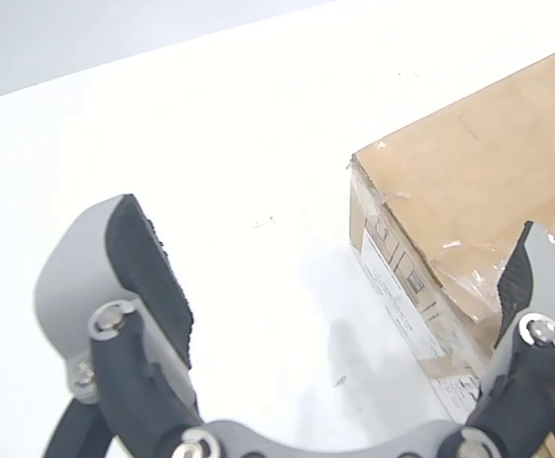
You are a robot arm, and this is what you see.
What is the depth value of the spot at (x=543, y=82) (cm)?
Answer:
21.7 cm
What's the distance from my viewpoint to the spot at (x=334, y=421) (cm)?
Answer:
32.0 cm
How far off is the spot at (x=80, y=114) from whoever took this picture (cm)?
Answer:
47.2 cm
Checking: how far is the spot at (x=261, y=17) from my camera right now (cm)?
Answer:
131.5 cm
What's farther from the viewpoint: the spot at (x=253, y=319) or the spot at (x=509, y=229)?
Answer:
the spot at (x=253, y=319)
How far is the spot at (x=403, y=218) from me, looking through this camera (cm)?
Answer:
20.1 cm
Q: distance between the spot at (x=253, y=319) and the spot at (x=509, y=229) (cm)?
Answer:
23.9 cm
